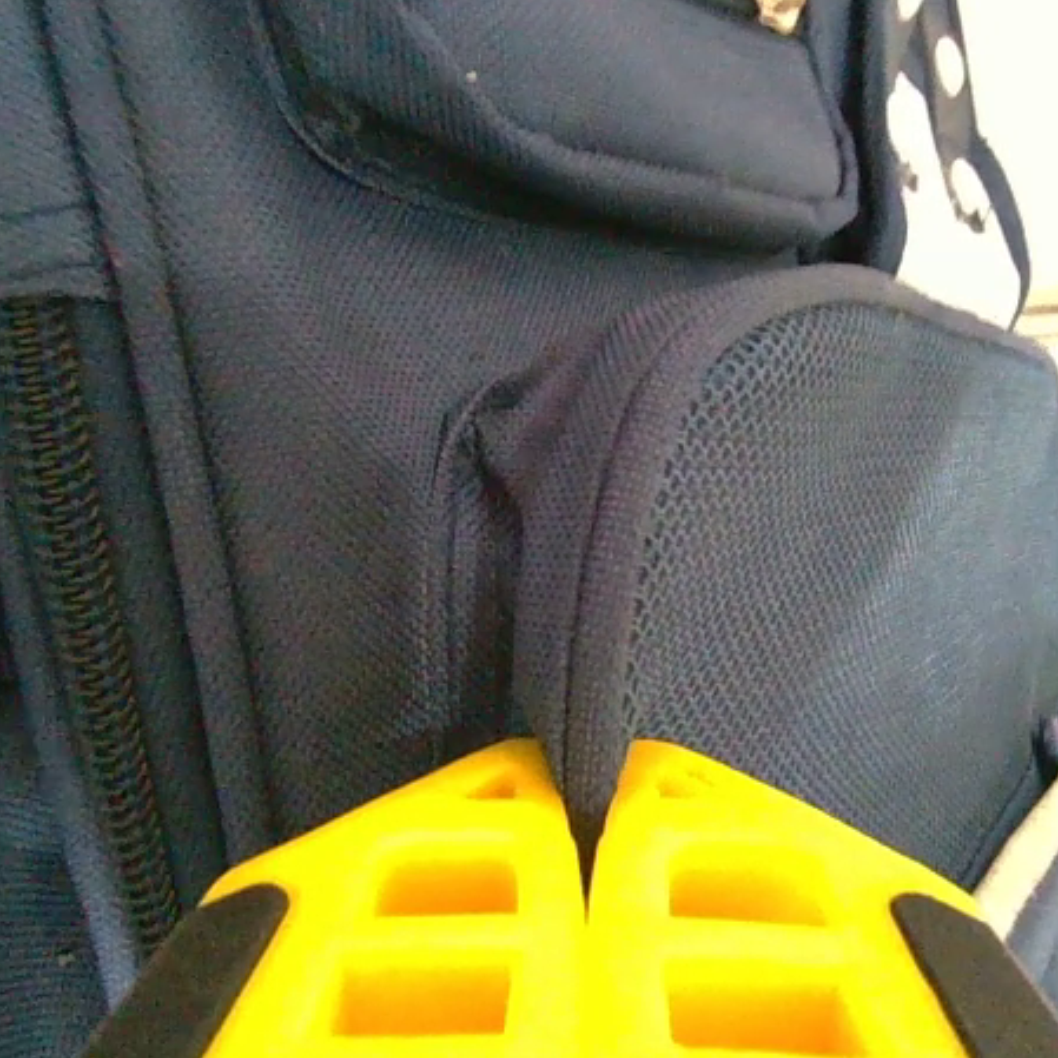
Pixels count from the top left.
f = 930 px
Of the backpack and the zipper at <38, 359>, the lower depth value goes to the zipper.
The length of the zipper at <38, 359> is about 0.06 m.
